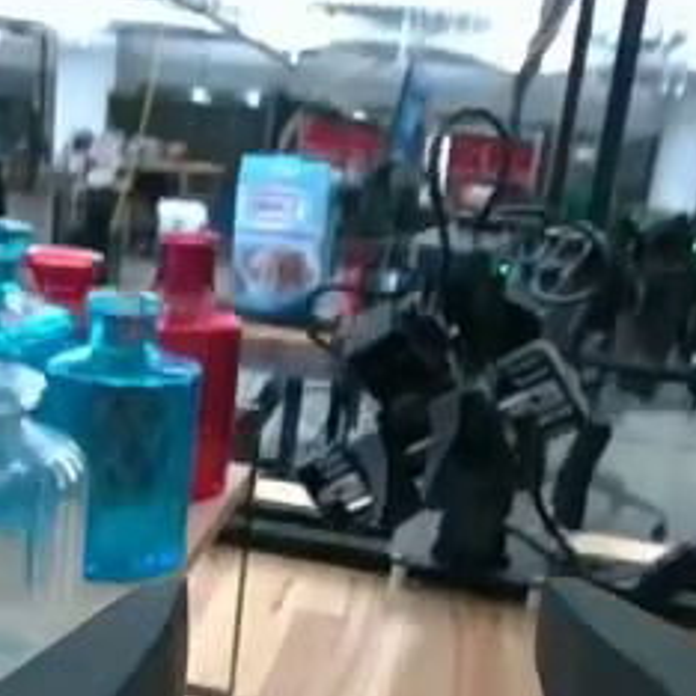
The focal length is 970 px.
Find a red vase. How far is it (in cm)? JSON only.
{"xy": [200, 331], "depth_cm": 44.6}
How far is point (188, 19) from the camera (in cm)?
441.6
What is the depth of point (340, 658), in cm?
63.7
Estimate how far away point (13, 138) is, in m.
4.59
